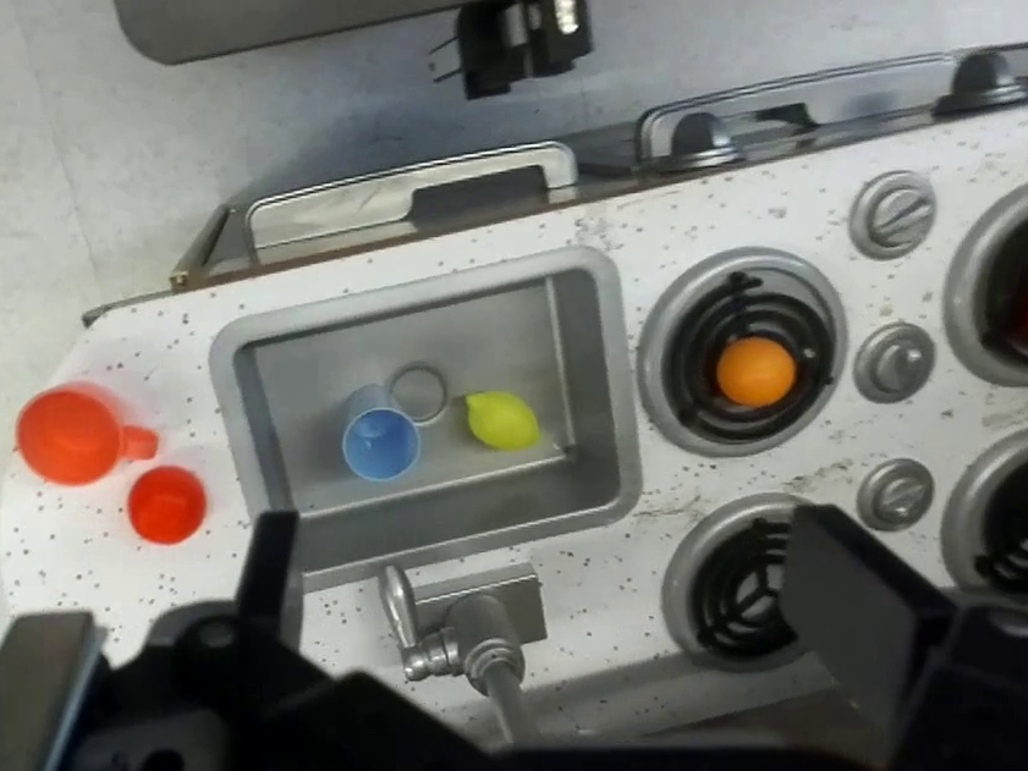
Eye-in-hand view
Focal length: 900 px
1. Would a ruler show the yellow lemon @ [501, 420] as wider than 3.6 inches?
no
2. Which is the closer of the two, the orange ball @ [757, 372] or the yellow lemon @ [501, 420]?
orange ball
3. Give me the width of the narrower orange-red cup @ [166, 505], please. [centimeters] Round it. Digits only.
5
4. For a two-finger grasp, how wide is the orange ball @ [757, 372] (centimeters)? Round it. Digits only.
4
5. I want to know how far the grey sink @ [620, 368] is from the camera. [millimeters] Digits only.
551
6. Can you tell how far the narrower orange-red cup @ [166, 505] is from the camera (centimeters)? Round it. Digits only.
53
